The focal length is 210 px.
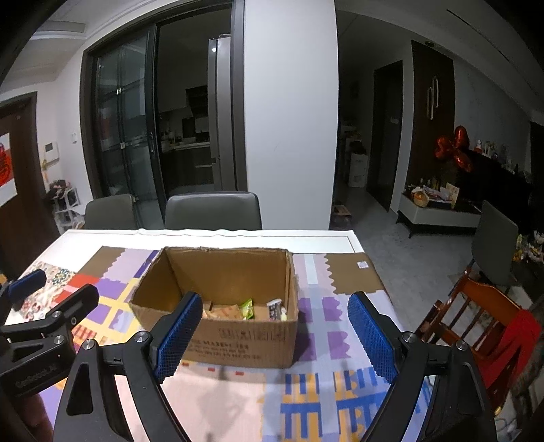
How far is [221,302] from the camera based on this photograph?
0.41 metres

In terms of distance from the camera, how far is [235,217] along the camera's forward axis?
28.67 inches

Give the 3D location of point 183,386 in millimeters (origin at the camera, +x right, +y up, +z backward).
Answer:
(-153, -255, -258)

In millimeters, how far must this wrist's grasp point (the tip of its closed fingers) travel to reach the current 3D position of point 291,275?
180

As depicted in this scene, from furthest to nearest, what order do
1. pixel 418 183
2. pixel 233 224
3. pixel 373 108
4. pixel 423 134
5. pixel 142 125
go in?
pixel 373 108 → pixel 418 183 → pixel 423 134 → pixel 142 125 → pixel 233 224

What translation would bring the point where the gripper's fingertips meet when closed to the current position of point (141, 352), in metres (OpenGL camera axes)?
(-0.052, -0.008, 0.071)

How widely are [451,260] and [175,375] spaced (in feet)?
7.96

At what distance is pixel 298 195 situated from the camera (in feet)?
4.73

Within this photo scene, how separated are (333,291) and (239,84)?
4.177ft

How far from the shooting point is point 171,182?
333.7 centimetres

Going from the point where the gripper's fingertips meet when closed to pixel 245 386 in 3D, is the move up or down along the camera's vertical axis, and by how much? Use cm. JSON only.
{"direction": "down", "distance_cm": 21.0}

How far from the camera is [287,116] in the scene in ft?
3.80

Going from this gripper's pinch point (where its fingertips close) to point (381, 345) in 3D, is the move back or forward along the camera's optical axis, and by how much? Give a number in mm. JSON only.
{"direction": "back", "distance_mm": 58}

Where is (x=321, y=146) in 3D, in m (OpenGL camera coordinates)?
(0.297, 0.567, -1.256)

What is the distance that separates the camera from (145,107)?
1.16 metres

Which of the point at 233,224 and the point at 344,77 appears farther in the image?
the point at 344,77

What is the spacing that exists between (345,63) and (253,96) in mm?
2977

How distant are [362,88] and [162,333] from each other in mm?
4114

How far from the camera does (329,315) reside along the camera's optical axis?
15.75 inches

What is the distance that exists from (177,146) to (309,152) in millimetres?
2803

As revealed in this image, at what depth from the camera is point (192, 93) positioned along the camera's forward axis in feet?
9.00

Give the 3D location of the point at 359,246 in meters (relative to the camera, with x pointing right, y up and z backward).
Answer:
(0.265, -0.038, -0.622)

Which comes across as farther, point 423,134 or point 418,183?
point 418,183

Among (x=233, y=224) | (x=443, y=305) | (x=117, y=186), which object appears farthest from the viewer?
(x=117, y=186)

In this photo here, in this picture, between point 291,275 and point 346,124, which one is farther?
point 346,124

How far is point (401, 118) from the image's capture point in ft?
6.44

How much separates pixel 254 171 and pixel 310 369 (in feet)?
4.12
